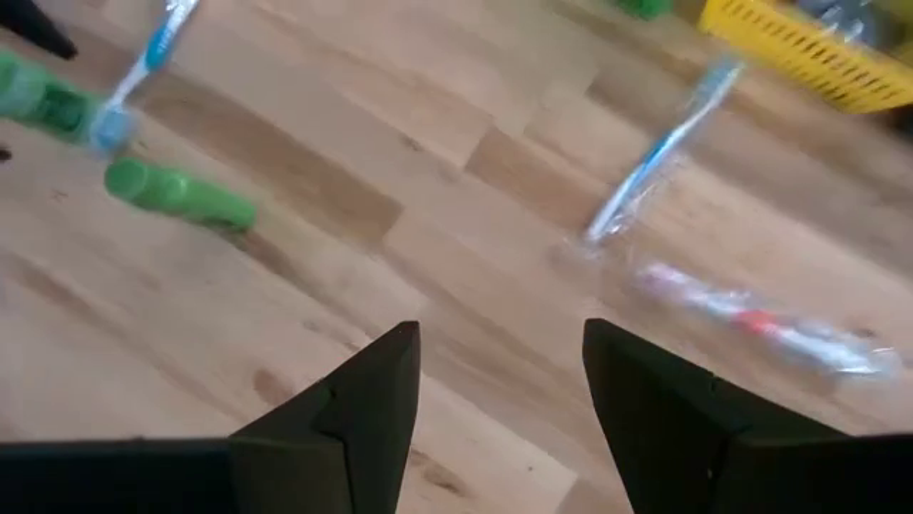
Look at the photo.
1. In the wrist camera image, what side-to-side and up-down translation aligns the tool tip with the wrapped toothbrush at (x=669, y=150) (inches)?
5.2 inches to the right, 0.5 inches up
